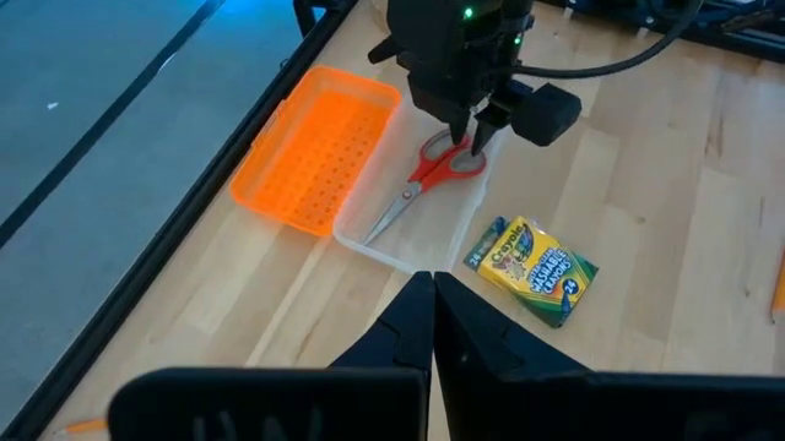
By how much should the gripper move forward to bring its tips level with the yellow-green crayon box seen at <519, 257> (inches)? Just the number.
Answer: 10.8
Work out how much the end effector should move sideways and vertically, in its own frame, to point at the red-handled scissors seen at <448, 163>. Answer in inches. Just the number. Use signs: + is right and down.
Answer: +2.0, +1.6
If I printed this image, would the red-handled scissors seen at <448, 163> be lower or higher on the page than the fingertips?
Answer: higher
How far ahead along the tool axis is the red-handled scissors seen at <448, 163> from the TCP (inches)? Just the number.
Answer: 15.0
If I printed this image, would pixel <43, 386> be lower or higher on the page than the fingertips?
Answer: lower
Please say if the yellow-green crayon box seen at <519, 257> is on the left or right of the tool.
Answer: right
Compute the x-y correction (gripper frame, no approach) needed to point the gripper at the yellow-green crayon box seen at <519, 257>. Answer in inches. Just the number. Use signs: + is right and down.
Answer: +4.5, +4.6
